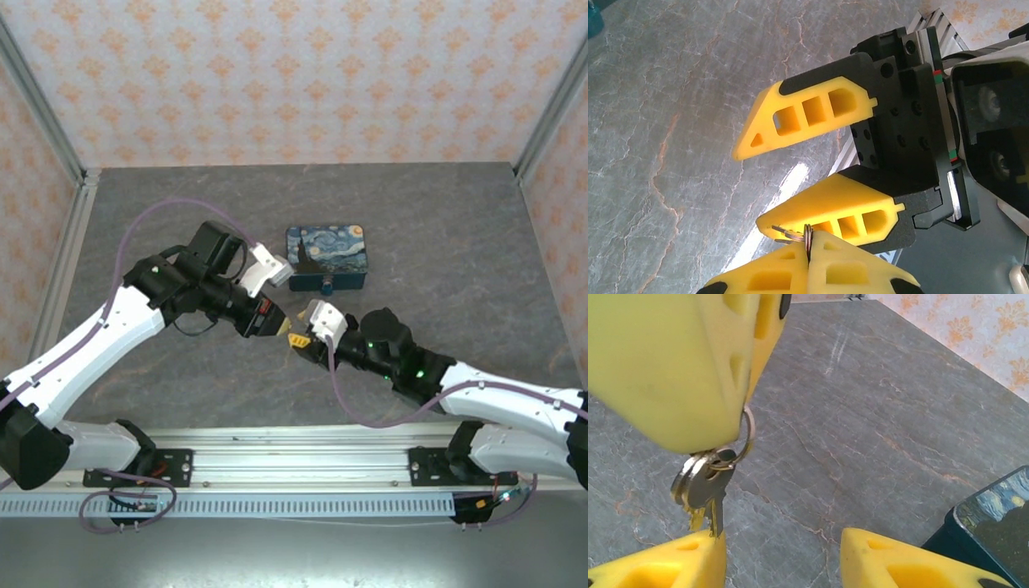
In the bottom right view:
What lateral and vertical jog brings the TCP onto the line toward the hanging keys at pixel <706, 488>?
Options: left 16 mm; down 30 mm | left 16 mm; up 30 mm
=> left 16 mm; up 30 mm
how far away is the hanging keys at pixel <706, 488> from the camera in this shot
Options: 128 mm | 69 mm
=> 69 mm
